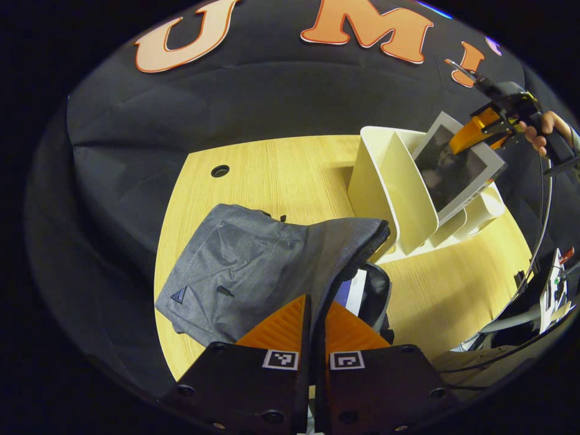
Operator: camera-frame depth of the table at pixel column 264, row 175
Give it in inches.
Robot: 20.6 in
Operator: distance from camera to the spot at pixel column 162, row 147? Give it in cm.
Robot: 53.0 cm
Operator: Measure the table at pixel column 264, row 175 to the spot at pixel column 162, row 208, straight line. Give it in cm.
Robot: 45.9 cm
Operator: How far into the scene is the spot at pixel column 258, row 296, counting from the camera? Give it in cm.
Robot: 29.4 cm
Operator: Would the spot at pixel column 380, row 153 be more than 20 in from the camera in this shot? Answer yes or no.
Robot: no
